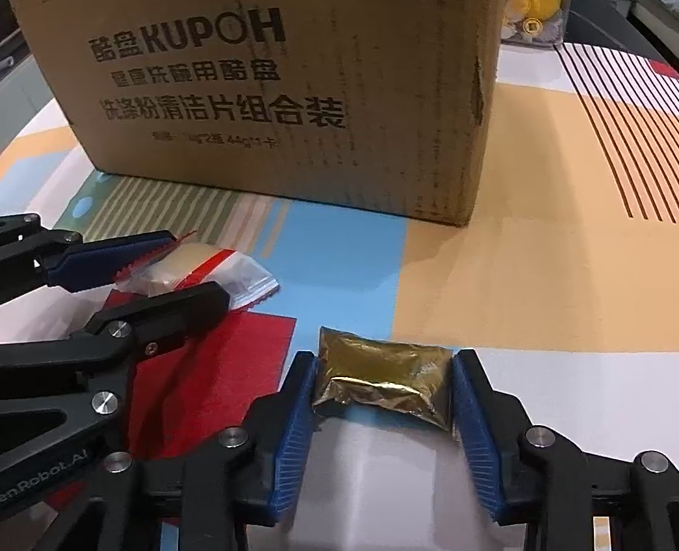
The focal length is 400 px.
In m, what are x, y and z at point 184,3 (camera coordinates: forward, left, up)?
(0.106, 0.056, 0.090)

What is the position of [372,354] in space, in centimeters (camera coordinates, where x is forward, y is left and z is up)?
(11.8, -1.0, -2.4)

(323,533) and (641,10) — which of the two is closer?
(323,533)

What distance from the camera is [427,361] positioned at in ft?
0.380

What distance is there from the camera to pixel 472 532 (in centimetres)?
9.6

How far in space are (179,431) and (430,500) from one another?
8.7cm

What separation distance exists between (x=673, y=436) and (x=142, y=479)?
0.523 feet

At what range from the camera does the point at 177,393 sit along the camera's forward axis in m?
0.136

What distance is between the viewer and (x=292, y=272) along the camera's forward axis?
16.1 cm

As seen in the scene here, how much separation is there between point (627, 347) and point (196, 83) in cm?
19.3

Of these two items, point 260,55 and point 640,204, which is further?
point 640,204

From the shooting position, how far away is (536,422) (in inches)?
4.39

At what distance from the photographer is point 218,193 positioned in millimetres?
197

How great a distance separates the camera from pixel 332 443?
0.119 metres

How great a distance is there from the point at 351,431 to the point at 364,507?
25 mm

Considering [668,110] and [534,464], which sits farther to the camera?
[668,110]

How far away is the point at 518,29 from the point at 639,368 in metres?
0.274

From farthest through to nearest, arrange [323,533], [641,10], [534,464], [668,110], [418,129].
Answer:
1. [641,10]
2. [668,110]
3. [418,129]
4. [323,533]
5. [534,464]

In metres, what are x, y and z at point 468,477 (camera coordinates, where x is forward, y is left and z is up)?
(0.106, -0.037, -0.062)

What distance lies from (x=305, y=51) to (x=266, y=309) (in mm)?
94

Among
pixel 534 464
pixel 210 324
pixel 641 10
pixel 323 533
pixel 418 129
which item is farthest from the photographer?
pixel 641 10

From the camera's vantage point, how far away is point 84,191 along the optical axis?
22.4 cm

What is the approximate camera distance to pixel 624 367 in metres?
0.115
